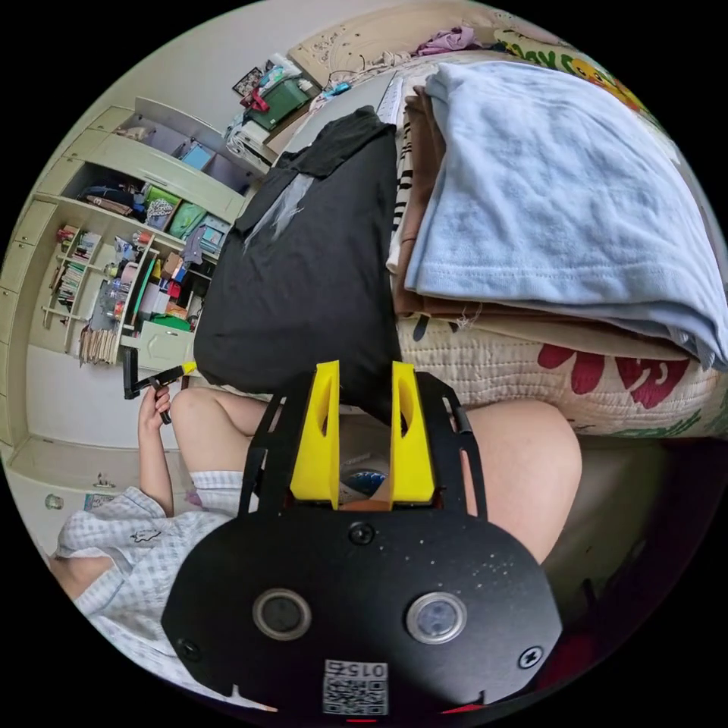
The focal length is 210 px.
<question>Which has the lower depth value, the spot at pixel <216, 290> or the spot at pixel <197, 219>?
A: the spot at pixel <216, 290>
B: the spot at pixel <197, 219></question>
<answer>A</answer>
<question>Given 0.8 metres, is the spot at pixel <208, 269> nearer the camera than that?
A: Yes
B: No</question>
<answer>B</answer>
<question>At what distance from the camera does the spot at pixel <214, 255> appear?
A: 0.52 metres
B: 1.70 metres
C: 0.94 metres
D: 0.29 metres</question>
<answer>B</answer>
<question>What's the camera depth reading for the spot at pixel <262, 244>?
A: 0.15 metres
B: 0.34 metres
C: 0.50 metres
D: 0.23 metres</question>
<answer>B</answer>
